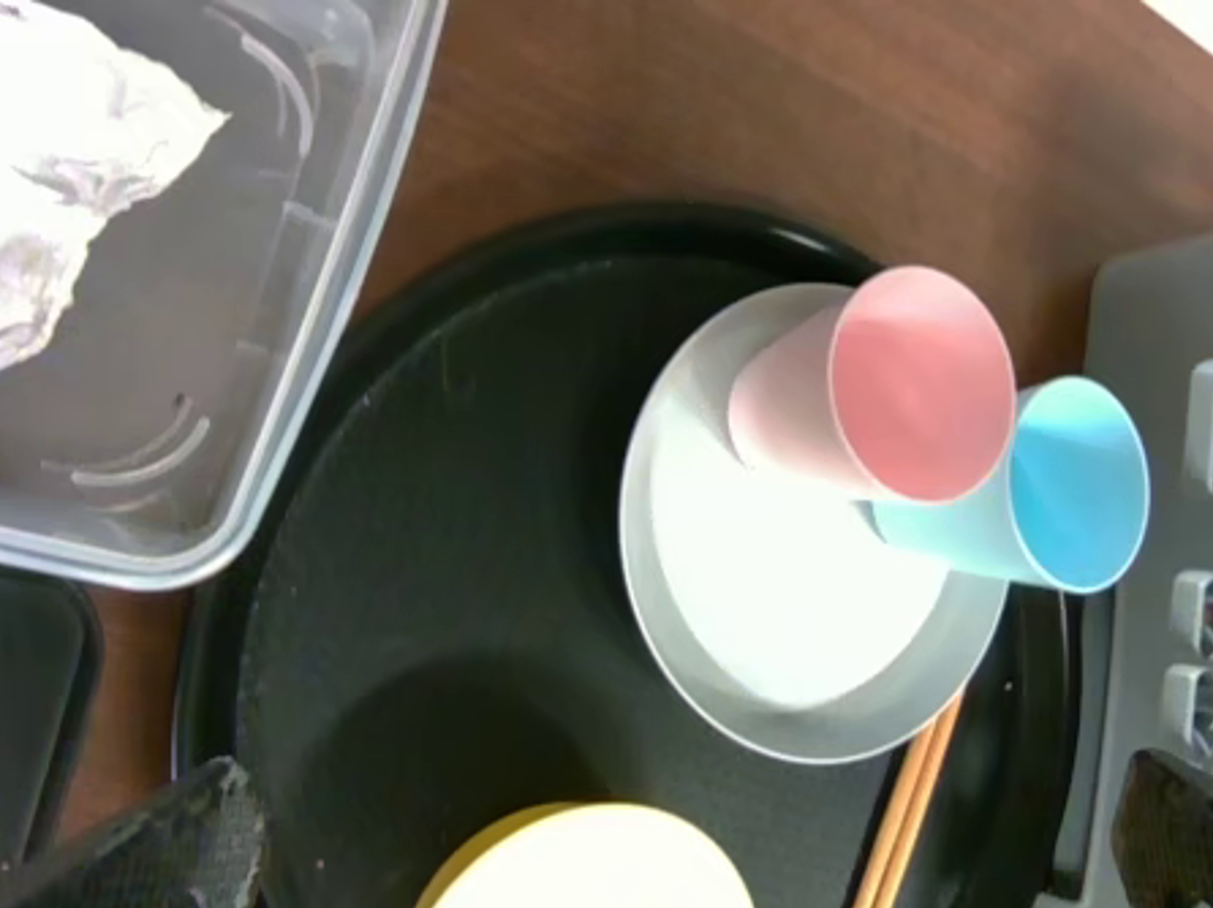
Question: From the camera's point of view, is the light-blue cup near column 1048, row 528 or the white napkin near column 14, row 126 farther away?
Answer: The more distant is the light-blue cup.

